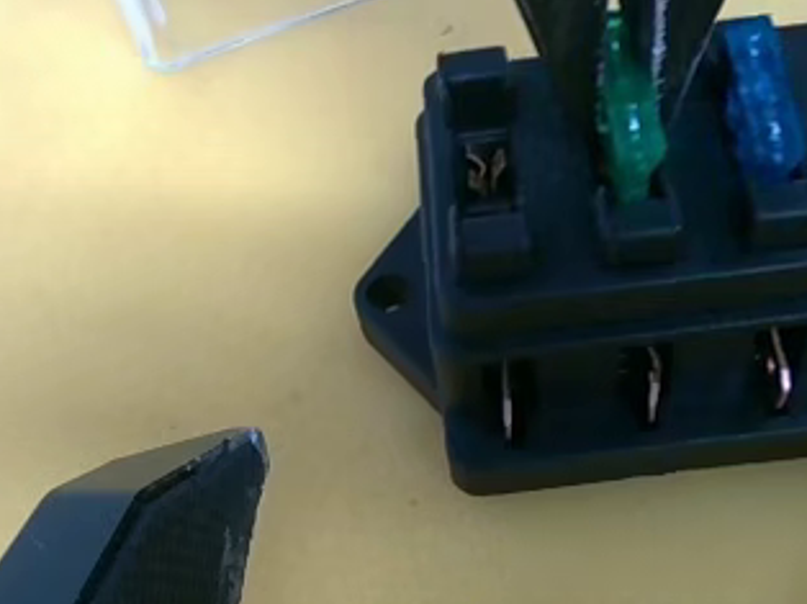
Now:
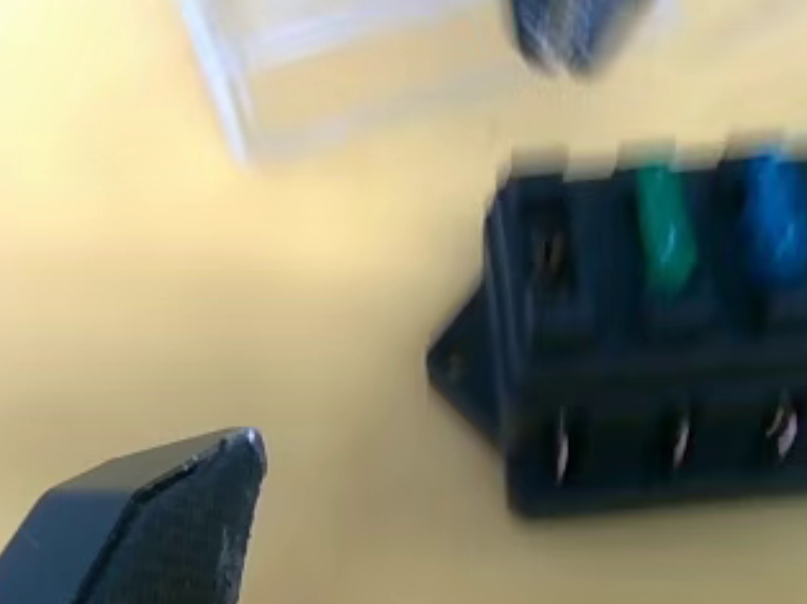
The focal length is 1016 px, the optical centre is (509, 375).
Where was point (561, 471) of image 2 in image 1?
[508, 429]
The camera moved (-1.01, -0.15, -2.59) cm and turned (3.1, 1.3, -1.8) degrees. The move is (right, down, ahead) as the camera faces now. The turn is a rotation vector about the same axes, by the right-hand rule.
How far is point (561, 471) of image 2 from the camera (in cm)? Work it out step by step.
In image 1: (508, 429)
Lens distortion: small
With the camera's turn undone = (508, 429) rotated by (-3.1, -1.3, 1.8) degrees = (482, 484)
Shift in x = 482 - 561 = -79 px
Pixels from centre = 482 - 509 = -27 px
Depth = (focal length × move right - pixels from centre × move ahead) / shift = (1016 × (-1.01) - (-27) × (-2.59)) / (-79) = (-1026.16 - 69.93) / (-79) = -1096.09 / (-79) = 13.9 cm
